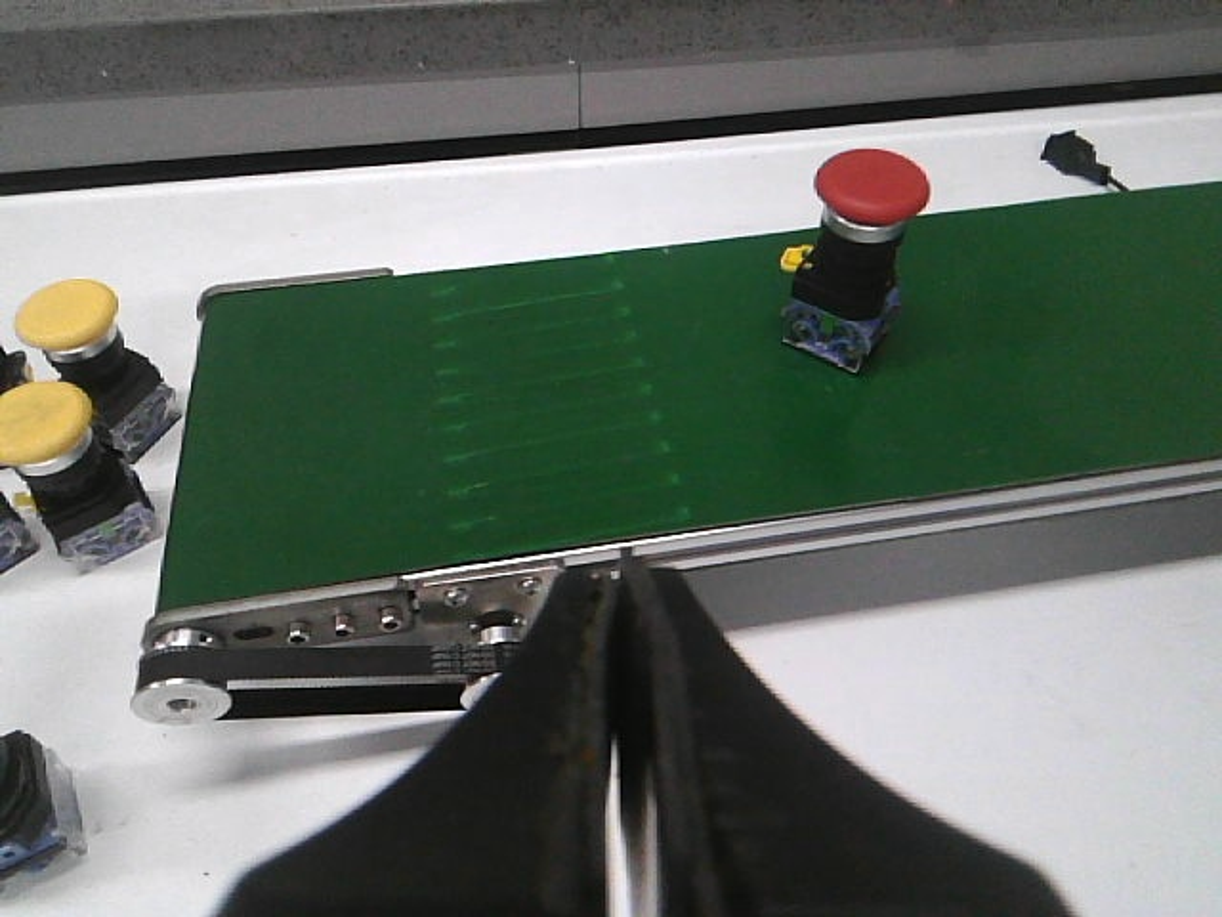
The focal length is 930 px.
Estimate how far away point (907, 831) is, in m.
0.06
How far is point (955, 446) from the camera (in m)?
0.34
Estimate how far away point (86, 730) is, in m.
0.34
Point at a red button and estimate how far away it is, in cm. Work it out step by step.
Position in the image: (871, 186)
Endpoints: (816, 187), (928, 187)
Size in the image = 928 - 816 = 112 px
Real size ~ 3.7 cm
Distance from the camera = focal length * real size / size in the image = 930 * 3.7 / 112 = 30.7 cm
